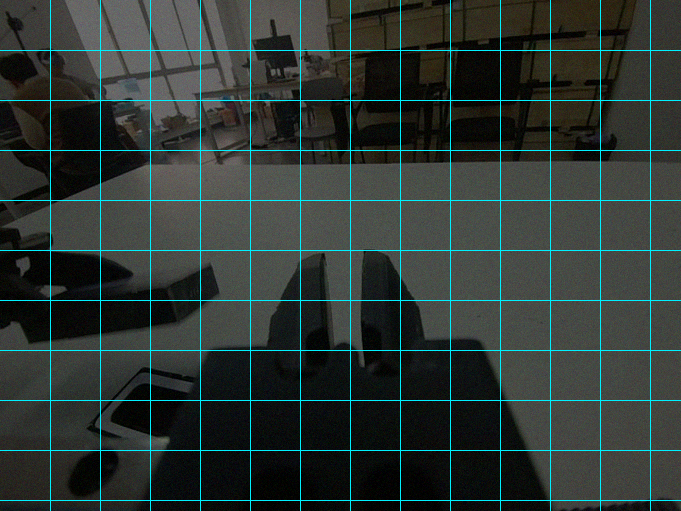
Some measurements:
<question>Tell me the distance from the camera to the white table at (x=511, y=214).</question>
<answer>roughly 0.407 m</answer>
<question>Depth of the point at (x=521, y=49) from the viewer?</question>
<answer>roughly 2.096 m</answer>
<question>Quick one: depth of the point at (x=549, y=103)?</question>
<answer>roughly 2.257 m</answer>
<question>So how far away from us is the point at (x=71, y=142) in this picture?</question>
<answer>roughly 1.568 m</answer>
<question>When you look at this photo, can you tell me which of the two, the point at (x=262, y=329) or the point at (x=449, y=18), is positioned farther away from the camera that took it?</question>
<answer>the point at (x=449, y=18)</answer>
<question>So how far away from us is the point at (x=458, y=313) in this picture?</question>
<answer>roughly 0.270 m</answer>
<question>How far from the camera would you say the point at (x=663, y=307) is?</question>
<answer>roughly 0.250 m</answer>
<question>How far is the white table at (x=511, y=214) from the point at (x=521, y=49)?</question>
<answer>roughly 2.403 m</answer>
